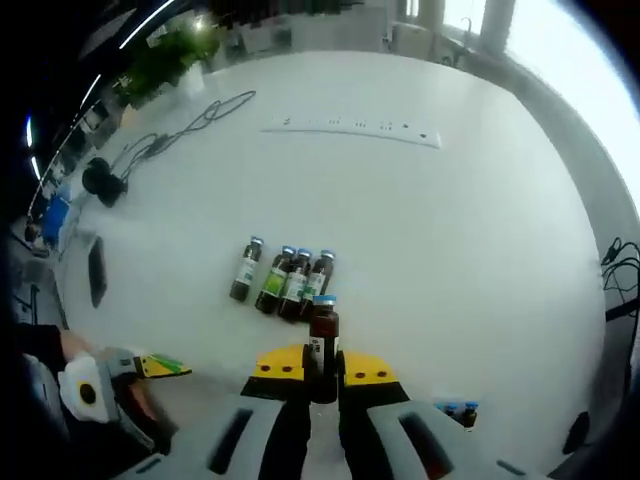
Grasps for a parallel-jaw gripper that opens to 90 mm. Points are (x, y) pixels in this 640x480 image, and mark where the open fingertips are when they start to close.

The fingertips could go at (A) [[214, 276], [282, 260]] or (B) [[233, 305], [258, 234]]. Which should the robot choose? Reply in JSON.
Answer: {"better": "B", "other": "blocked"}

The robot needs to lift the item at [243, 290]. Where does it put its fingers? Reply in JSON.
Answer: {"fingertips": [[237, 265], [263, 274]]}

